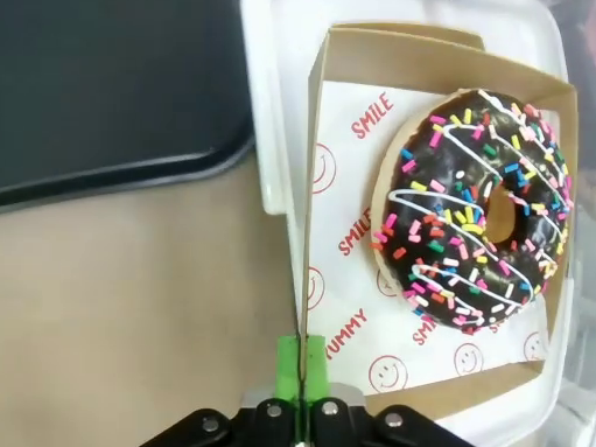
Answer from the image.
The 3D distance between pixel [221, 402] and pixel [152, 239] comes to 4.9 inches.
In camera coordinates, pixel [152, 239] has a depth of 10.4 inches.
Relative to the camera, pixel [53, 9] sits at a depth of 9.2 inches.
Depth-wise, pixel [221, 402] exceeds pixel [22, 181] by 1.5 inches.
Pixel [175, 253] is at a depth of 10.5 inches.
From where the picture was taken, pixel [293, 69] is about 9.4 inches away.
